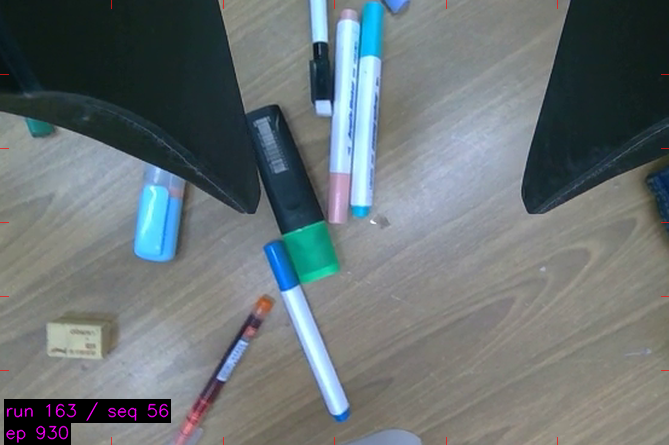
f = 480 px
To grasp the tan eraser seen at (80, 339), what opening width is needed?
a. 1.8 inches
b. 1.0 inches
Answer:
b. 1.0 inches
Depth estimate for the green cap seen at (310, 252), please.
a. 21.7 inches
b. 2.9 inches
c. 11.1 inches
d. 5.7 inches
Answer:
c. 11.1 inches
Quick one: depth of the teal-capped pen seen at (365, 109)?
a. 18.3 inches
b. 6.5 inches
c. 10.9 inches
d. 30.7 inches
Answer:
c. 10.9 inches
